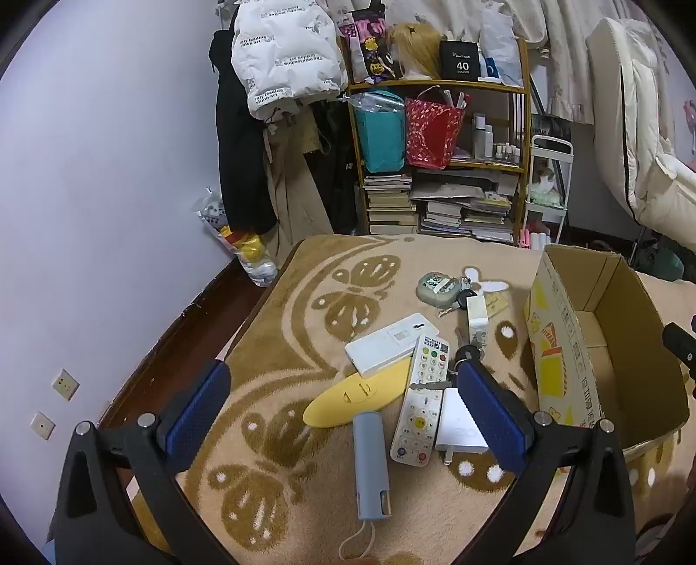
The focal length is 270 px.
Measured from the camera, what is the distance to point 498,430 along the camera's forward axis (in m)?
0.066

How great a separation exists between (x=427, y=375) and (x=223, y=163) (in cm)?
96.3

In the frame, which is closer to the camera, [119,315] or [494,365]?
[494,365]

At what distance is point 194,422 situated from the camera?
2.72 inches

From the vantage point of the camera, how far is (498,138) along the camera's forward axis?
0.934 metres

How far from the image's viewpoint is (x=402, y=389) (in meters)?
0.274

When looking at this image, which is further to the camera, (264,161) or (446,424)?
(264,161)

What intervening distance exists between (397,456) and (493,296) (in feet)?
0.878

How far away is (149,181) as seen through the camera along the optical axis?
0.744 meters

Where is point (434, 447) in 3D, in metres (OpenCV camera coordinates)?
(0.089, 0.162, 0.219)

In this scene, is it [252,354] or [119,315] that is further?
[119,315]

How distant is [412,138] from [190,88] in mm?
932

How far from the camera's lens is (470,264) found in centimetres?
43.0

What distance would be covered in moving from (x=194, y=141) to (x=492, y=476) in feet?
4.229

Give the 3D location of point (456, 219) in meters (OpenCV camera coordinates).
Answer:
(0.482, -0.276, 1.065)

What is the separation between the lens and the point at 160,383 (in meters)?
0.845

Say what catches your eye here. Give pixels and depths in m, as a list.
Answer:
- white charger plug (458, 427): 0.211 m
- white power bank (393, 343): 0.310 m
- grey-green round case (436, 286): 0.366 m
- small white cart (548, 191): 0.831 m
- wooden shelf (417, 82): 0.742 m
- yellow oval case (358, 398): 0.273 m

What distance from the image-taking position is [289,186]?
1010 millimetres
